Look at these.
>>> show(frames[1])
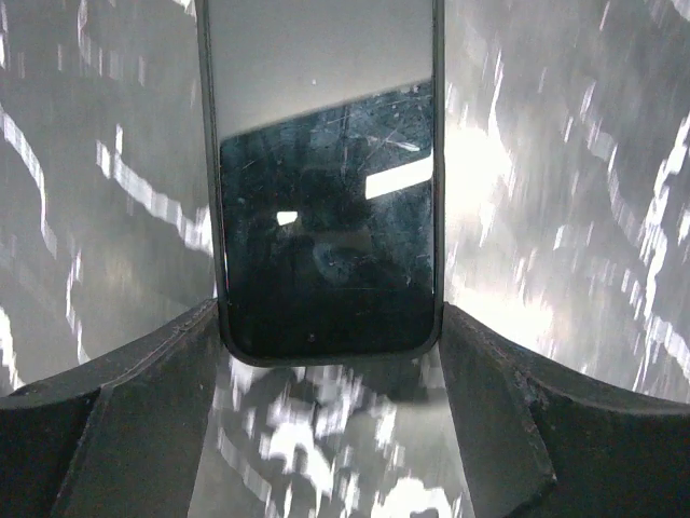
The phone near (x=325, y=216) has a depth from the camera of 13.6 centimetres.
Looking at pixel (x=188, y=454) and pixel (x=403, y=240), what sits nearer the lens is pixel (x=188, y=454).
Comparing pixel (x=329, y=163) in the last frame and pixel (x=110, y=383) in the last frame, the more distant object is pixel (x=329, y=163) in the last frame.
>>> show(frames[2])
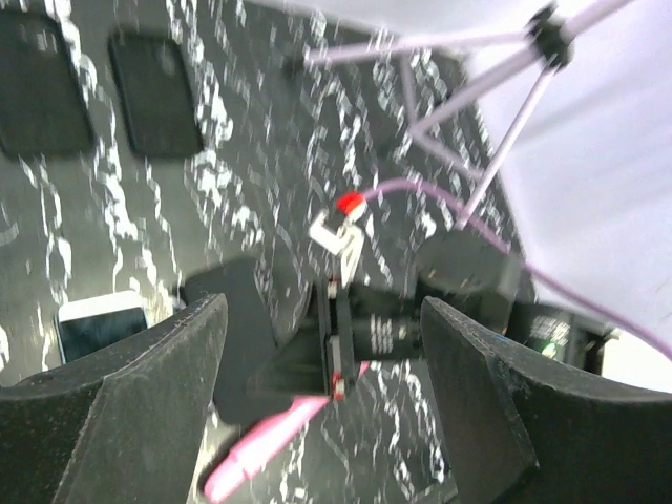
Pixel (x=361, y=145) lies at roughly 62.0 centimetres from the camera.
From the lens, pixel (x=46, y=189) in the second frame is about 37.0 centimetres away.
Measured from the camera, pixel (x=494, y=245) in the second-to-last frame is 14.4 centimetres away.
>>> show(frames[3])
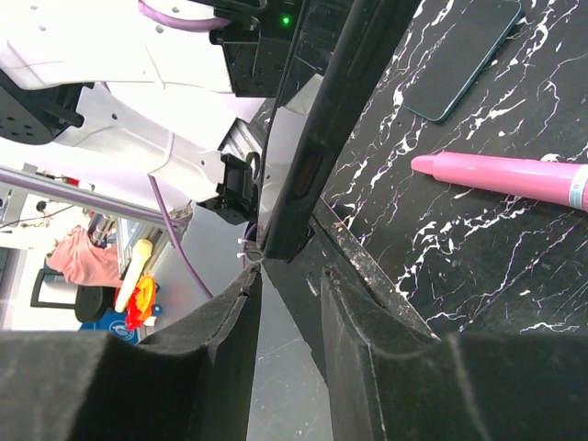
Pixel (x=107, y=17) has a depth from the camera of 25.7 centimetres.
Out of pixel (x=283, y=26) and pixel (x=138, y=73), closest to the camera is pixel (x=283, y=26).
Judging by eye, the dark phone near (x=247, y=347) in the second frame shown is 43.9 centimetres from the camera.
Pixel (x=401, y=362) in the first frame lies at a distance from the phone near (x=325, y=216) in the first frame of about 5.9 centimetres.
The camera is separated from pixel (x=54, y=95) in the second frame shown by 39.1 centimetres.
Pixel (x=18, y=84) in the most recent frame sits 29.3 centimetres from the camera.
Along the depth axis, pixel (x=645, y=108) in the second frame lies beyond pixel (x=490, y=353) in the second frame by 55.6 centimetres.
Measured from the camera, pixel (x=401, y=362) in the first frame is 15.1 centimetres away.
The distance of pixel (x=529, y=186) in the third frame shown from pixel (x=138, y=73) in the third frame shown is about 34.3 centimetres.
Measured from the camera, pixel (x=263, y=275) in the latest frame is 60.2 centimetres away.
